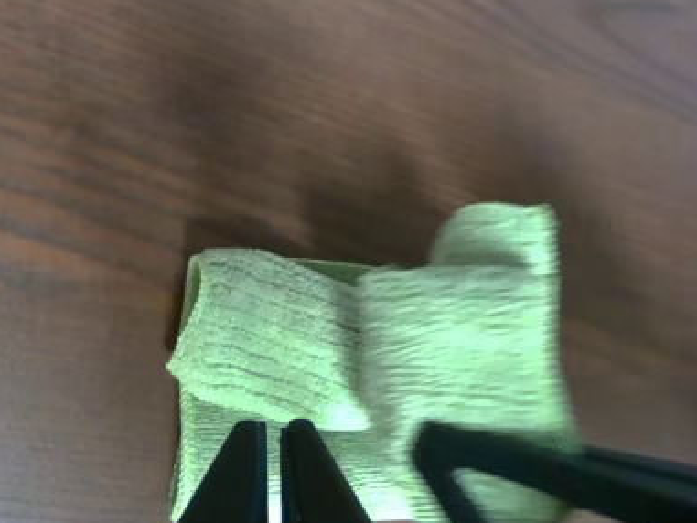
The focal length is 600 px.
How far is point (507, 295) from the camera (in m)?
0.18
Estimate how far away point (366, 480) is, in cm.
22.7
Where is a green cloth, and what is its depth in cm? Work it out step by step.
Location: (363, 348)
Edges: (180, 390), (561, 381)
Size in pixels = √((561 − 180)² + (390 − 381)²) = 381 px
Real size ≈ 13.2 cm
Distance = focal length × real size / size in pixels = 600 × 13.2 / 381 = 20.8 cm
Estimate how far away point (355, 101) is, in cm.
30.8
